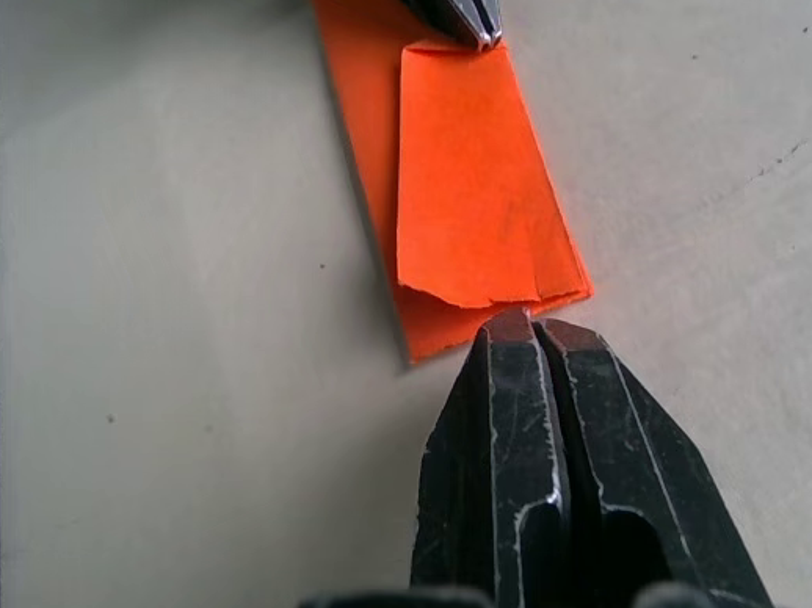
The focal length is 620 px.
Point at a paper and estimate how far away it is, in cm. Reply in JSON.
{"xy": [467, 220], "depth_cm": 13.1}
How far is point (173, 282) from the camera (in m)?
0.140
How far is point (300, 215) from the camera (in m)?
0.143
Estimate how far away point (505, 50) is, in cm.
15.5
